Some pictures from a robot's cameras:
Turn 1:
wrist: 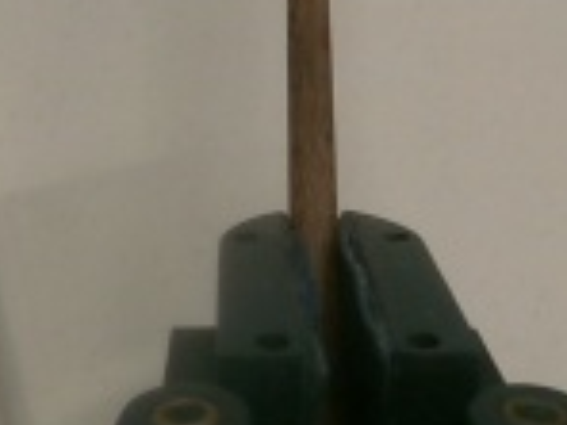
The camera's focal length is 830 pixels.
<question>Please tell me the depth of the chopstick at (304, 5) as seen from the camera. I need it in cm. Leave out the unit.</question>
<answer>13.6</answer>
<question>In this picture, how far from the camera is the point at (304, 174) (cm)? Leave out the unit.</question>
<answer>11.8</answer>
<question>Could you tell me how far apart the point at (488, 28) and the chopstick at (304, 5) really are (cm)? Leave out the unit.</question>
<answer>7.0</answer>
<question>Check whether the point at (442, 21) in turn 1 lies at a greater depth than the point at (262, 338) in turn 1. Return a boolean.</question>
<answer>True</answer>
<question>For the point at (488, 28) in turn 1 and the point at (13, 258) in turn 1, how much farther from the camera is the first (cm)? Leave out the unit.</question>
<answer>6.2</answer>
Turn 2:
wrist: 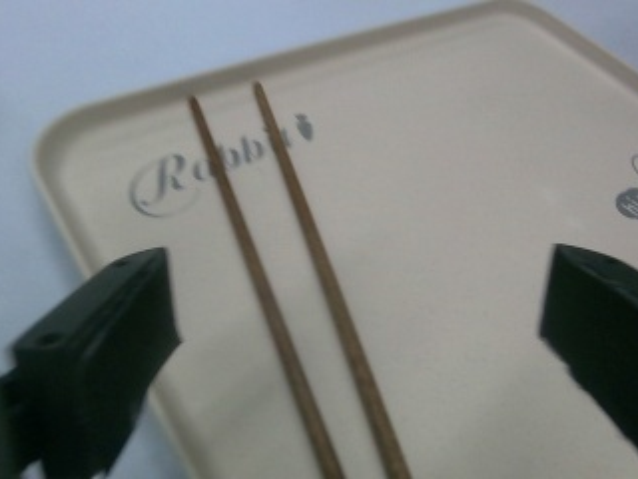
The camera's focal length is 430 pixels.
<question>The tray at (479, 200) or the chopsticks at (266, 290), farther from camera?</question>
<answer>tray</answer>
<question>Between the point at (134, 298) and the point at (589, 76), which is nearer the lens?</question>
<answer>point at (134, 298)</answer>
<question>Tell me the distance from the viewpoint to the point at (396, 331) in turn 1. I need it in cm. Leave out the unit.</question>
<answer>8.1</answer>
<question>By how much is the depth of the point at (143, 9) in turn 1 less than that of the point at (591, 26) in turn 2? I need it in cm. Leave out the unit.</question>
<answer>20.9</answer>
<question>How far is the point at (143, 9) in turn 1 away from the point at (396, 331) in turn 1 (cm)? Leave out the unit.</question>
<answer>10.0</answer>
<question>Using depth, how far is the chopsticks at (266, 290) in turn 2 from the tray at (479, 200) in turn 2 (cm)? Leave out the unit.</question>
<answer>12.3</answer>
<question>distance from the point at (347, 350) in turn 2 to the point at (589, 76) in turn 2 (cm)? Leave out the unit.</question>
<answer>29.1</answer>
